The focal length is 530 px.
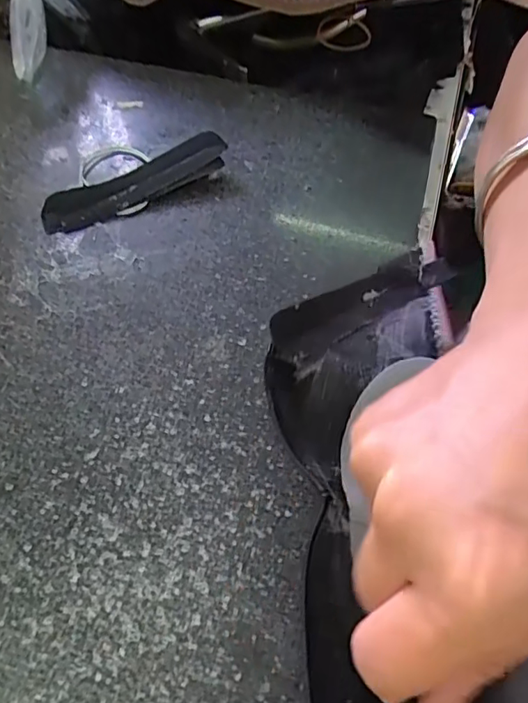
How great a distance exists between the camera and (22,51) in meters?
0.370

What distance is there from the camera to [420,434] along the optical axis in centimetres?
13.2

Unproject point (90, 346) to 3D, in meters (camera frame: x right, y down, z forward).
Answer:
(-0.094, -0.003, 0.287)

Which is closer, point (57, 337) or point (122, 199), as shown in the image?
point (57, 337)

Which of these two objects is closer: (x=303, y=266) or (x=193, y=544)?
(x=193, y=544)

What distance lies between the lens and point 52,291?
30.5cm

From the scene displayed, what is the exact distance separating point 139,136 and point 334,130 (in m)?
0.136

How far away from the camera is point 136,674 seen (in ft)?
0.702

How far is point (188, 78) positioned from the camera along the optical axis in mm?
404

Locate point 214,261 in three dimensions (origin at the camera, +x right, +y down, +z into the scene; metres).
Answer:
(-0.029, -0.054, 0.316)

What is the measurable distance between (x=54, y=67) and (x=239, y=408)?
0.329m

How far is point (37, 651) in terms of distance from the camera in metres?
0.218

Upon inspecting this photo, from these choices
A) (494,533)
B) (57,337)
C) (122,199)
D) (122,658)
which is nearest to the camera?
(494,533)

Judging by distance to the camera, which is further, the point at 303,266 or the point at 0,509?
the point at 303,266

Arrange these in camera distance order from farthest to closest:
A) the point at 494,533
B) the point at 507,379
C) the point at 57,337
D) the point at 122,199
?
the point at 122,199 → the point at 57,337 → the point at 507,379 → the point at 494,533

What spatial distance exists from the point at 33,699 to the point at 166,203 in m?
0.266

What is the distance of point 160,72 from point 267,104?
0.092 meters

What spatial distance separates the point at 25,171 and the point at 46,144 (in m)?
0.029

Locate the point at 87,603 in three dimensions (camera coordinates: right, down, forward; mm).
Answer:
(-75, 108, 226)

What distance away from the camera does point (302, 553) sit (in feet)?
0.773

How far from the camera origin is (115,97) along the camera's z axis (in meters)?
0.390

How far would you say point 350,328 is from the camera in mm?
266

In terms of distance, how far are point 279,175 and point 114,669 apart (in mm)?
289
